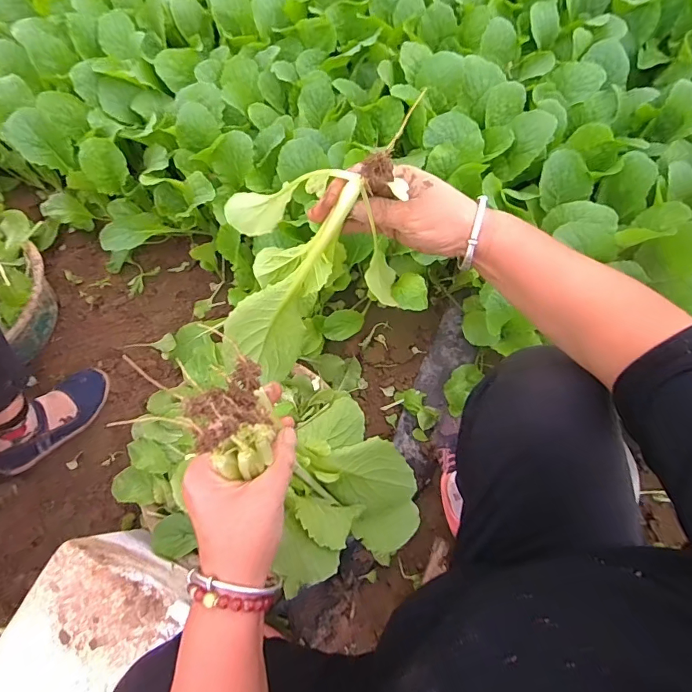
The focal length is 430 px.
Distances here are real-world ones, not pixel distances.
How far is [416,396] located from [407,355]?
0.312 feet

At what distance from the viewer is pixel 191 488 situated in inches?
11.21

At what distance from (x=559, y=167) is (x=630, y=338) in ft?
1.795

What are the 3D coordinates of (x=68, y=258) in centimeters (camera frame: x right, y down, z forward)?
(-64.5, -20.3, 100.6)

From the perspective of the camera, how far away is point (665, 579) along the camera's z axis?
221 millimetres

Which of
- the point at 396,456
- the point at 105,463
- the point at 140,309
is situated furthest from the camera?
the point at 140,309

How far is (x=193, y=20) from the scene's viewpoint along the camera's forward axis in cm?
94.0

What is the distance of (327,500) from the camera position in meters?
0.404

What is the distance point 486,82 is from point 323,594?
3.138ft

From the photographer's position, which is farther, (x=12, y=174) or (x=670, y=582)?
(x=12, y=174)

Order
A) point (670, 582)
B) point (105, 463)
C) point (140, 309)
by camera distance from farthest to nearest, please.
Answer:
point (140, 309)
point (105, 463)
point (670, 582)

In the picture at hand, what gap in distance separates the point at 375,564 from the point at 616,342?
0.577 meters

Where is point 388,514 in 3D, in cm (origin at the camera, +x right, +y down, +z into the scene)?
(4.5, 18.2, 46.6)

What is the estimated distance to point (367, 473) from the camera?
0.448 meters

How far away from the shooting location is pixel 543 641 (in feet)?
0.800

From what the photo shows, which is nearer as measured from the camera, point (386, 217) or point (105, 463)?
point (386, 217)

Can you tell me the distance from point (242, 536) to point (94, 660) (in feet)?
1.259

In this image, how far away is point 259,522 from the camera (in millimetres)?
282

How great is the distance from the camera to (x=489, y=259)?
36.9cm

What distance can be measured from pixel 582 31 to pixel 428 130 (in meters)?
0.393

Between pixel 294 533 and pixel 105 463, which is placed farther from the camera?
pixel 105 463

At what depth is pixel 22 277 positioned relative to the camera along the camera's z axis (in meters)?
0.862

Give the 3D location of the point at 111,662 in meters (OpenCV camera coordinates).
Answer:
(-0.265, 0.357, 0.489)
